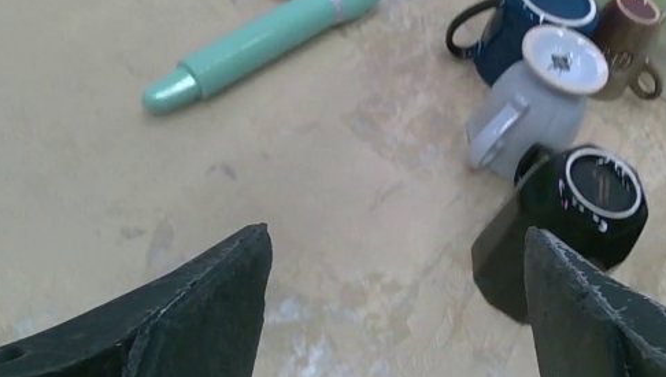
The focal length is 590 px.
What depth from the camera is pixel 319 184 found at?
0.424 meters

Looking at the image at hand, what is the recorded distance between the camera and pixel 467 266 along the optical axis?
402 millimetres

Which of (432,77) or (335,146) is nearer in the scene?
(335,146)

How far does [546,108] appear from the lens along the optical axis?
39.7 cm

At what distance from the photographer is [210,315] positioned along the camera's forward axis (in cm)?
11.1

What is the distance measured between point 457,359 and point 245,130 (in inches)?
8.54

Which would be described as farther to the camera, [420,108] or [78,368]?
[420,108]

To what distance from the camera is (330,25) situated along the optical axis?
0.493m

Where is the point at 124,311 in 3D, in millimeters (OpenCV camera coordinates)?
(-32, 19, 98)

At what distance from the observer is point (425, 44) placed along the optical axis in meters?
0.520

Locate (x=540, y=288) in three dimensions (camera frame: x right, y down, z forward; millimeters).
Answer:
(45, 22, 123)

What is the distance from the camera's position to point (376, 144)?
45.1 centimetres

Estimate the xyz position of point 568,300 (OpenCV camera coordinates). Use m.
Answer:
(0.041, 0.020, 0.100)

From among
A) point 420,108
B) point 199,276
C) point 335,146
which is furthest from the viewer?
point 420,108

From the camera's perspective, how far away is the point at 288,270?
0.385m

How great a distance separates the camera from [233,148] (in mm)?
432

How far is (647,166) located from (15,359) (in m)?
0.506

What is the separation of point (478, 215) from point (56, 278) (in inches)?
10.64

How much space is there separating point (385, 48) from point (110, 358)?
461 mm

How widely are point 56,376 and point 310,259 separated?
0.324 m

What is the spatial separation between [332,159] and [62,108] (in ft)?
0.610

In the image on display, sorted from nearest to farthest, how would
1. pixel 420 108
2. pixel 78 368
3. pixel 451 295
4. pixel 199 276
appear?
pixel 78 368, pixel 199 276, pixel 451 295, pixel 420 108

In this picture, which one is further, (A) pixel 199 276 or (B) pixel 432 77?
(B) pixel 432 77
